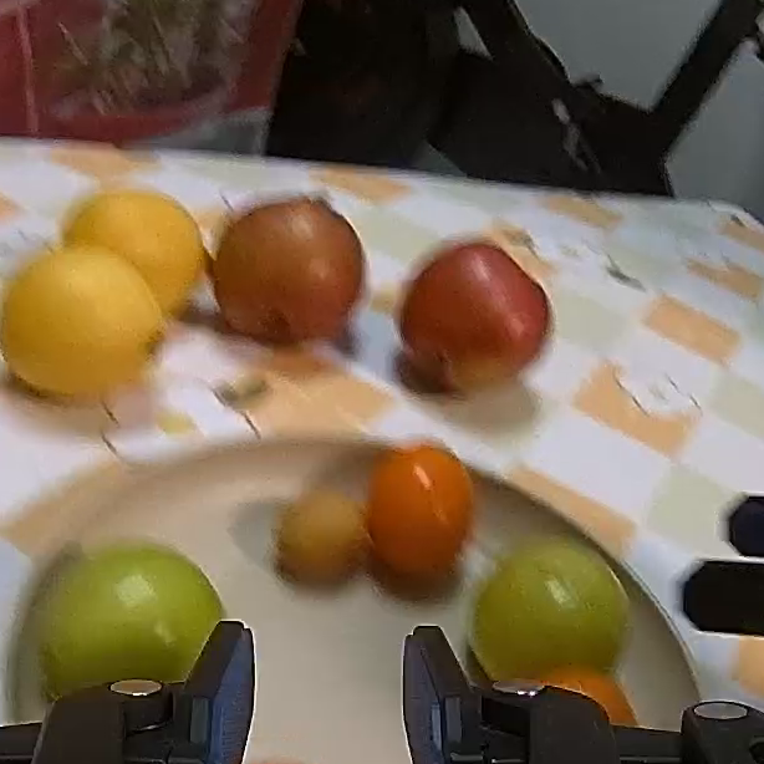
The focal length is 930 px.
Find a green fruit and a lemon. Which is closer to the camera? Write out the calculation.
Green fruit: at (551, 610), depth ≈ 25.2 cm
Lemon: at (81, 324), depth ≈ 31.3 cm
Depths: 25.2 < 31.3
Closer: green fruit
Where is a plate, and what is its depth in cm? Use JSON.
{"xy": [330, 650], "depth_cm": 27.1}
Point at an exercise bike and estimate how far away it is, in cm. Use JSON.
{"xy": [372, 87], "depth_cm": 143.7}
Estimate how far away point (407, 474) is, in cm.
28.8
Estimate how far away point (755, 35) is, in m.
1.092
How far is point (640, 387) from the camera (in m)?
0.436
